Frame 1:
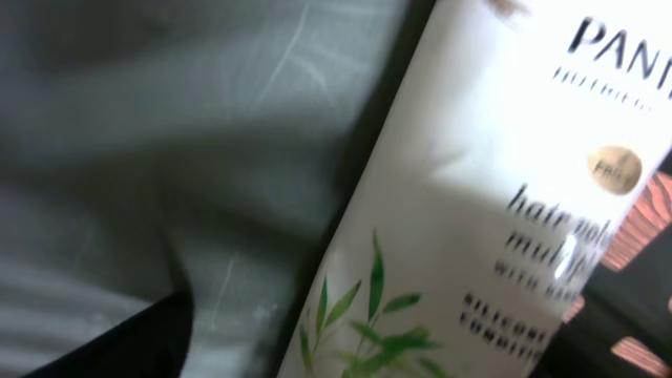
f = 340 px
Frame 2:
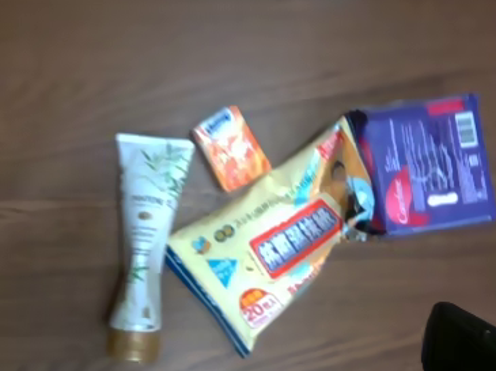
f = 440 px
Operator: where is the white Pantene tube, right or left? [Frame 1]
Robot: Right
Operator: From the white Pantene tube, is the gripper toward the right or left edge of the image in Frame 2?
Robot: Right
